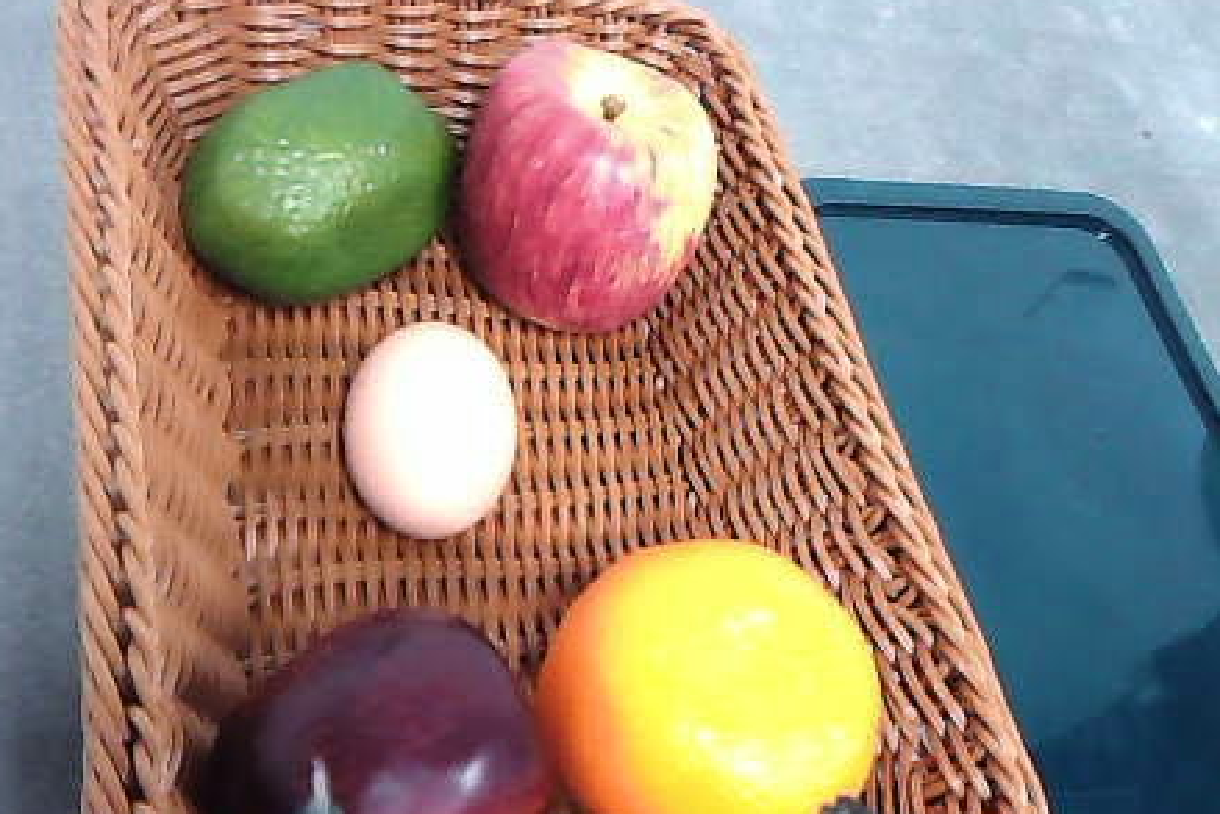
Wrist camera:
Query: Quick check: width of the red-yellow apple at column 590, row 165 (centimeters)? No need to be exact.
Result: 7
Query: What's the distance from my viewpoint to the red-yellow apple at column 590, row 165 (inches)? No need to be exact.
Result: 13
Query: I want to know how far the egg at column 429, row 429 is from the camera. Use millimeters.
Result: 308
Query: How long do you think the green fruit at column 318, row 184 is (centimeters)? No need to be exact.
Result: 8
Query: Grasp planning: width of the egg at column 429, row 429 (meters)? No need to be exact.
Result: 0.04
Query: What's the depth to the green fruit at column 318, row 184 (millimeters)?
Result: 322
